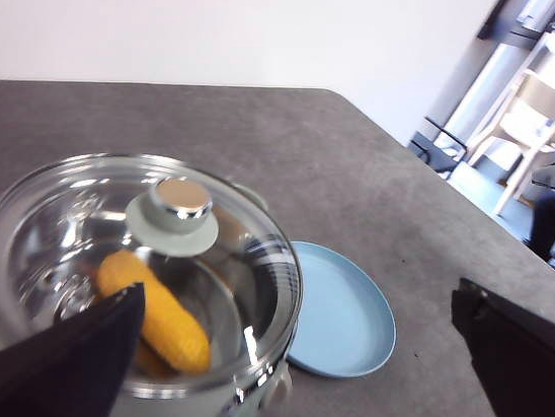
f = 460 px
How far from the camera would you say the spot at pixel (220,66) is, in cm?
95 centimeters.

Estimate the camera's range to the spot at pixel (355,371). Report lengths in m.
0.51 meters.

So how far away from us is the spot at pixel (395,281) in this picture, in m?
0.68 meters.

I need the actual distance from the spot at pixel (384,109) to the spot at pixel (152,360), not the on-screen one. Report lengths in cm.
126 centimeters.

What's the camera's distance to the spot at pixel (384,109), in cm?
148 centimeters.

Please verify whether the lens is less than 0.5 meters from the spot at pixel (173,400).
Yes.

